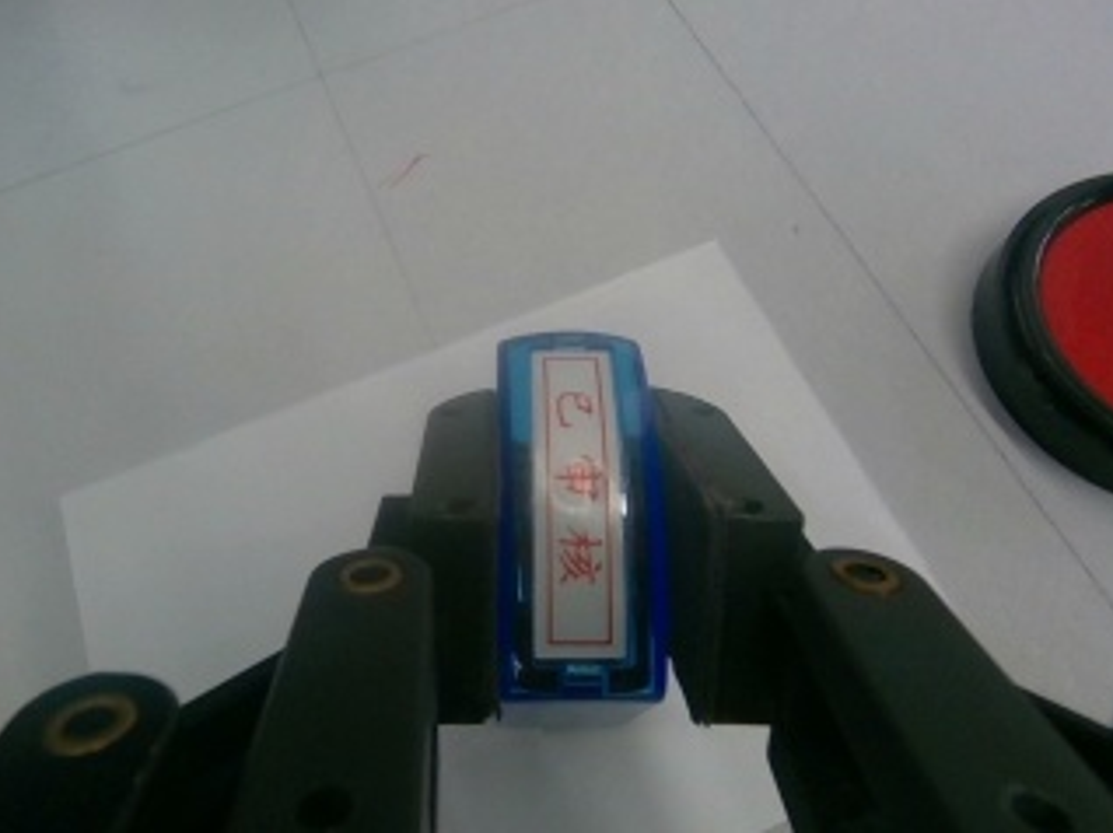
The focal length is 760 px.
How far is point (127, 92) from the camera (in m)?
0.201
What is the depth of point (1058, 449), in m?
0.139
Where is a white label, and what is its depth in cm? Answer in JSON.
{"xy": [579, 449], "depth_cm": 8.3}
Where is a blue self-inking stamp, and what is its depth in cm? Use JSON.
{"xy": [582, 568], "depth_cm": 8.1}
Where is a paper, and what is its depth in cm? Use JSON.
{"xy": [201, 533], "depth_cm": 15.1}
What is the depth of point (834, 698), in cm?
6.1
